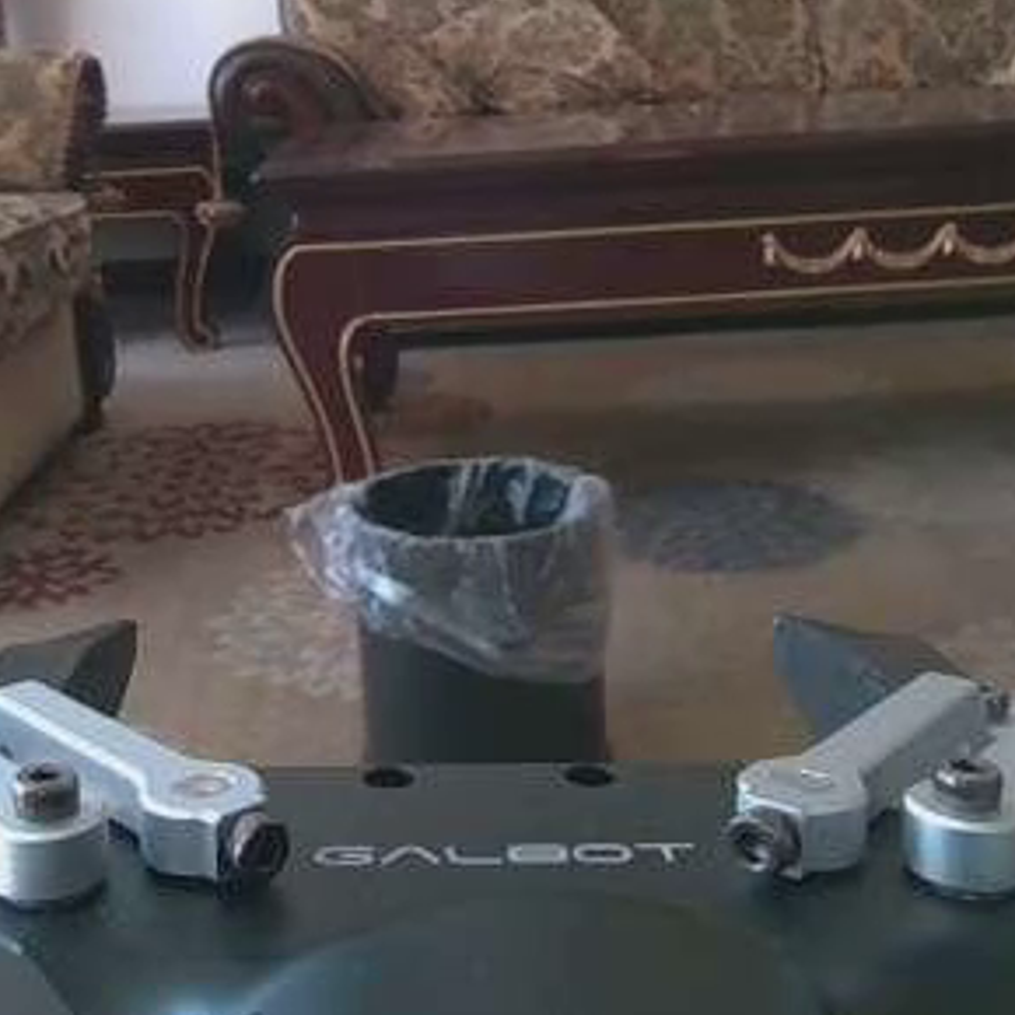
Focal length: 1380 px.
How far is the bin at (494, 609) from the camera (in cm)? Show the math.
True size ≈ 21.3 cm
Opposite edges: (356, 612), (611, 608)
Apparent size = sqrt((611 - 356)^2 + (612 - 608)^2) = 255 px
Depth = focal length * true size / apparent size = 1380 * 21.3 / 255 = 115.3 cm
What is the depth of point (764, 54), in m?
3.368
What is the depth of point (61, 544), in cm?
191.0
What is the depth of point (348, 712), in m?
1.384
